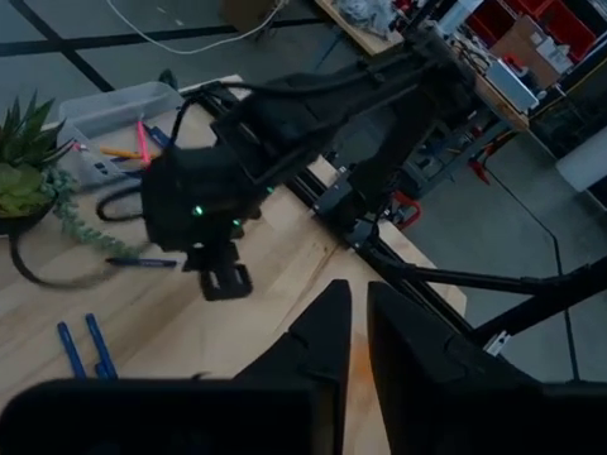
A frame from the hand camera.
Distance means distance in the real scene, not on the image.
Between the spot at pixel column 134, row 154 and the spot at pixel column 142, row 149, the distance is 0.017 m.
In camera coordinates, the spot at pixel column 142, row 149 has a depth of 0.632 m.
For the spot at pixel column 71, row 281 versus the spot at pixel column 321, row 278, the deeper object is the spot at pixel column 321, row 278.
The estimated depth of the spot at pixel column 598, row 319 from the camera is 3.904 m.
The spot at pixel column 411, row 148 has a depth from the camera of 0.619 m.
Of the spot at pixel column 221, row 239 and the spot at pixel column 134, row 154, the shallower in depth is the spot at pixel column 221, row 239.
